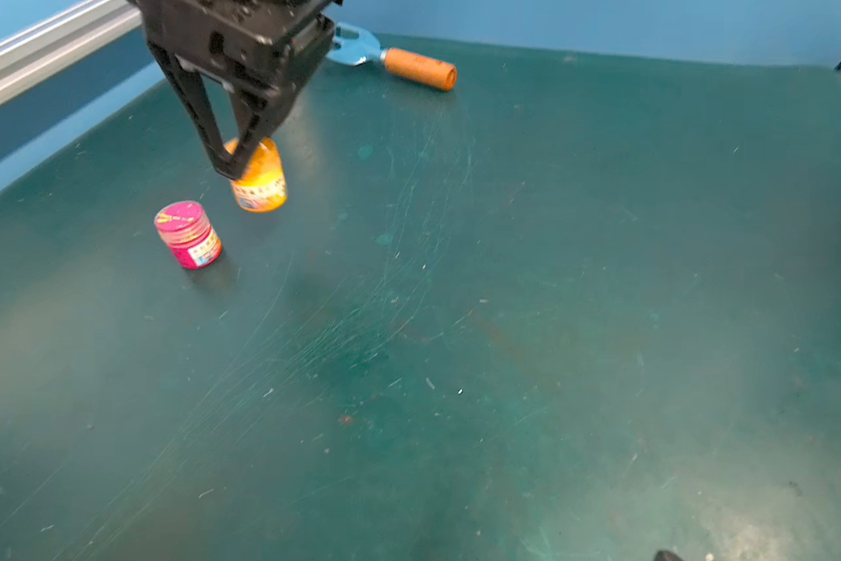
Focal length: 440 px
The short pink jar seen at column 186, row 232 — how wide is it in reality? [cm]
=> 3.2 cm.
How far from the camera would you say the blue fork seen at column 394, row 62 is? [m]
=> 0.454 m.
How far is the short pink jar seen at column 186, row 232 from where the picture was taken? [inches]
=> 11.8 in.
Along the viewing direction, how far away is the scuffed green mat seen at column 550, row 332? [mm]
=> 266 mm.
